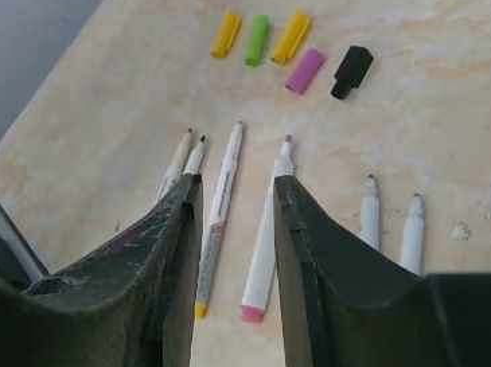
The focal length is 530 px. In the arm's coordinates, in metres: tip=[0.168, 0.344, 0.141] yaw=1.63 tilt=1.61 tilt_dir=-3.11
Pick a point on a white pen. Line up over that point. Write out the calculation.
White pen: at (230, 161)
Spot straight below the gripper: (413, 336)
Error right in the picture ≈ -0.090 m
Error up in the picture ≈ 0.128 m
Picture right, in the arm's axes = (cos(yaw), sin(yaw)) = (cos(1.63), sin(1.63)) = (-0.059, 0.998)
Picture up, in the arm's axes = (-sin(yaw), cos(yaw)) = (-0.998, -0.059)
Move = error right × picture right + error up × picture up = -0.090 × (-0.059, 0.998) + 0.128 × (-0.998, -0.059) = (-0.122, -0.097) m
Goal = tip + move = (0.168, 0.344) + (-0.122, -0.097) = (0.046, 0.247) m
Distance to move = √((-0.122)² + (-0.097)²) = 0.156 m
Already lined up (within 0.02 m)? 0.156 ≥ 0.02, so no
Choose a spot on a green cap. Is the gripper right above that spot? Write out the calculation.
Green cap: at (260, 24)
Spot straight below the gripper: (413, 336)
Error right in the picture ≈ -0.058 m
Error up in the picture ≈ 0.238 m
Picture right, in the arm's axes = (cos(yaw), sin(yaw)) = (cos(1.63), sin(1.63)) = (-0.059, 0.998)
Picture up, in the arm's axes = (-sin(yaw), cos(yaw)) = (-0.998, -0.059)
Move = error right × picture right + error up × picture up = -0.058 × (-0.059, 0.998) + 0.238 × (-0.998, -0.059) = (-0.234, -0.072) m
Goal = tip + move = (0.168, 0.344) + (-0.234, -0.072) = (-0.066, 0.272) m
Distance to move = √((-0.234)² + (-0.072)²) = 0.245 m
Lined up (within 0.02 m)? 0.245 ≥ 0.02, so no
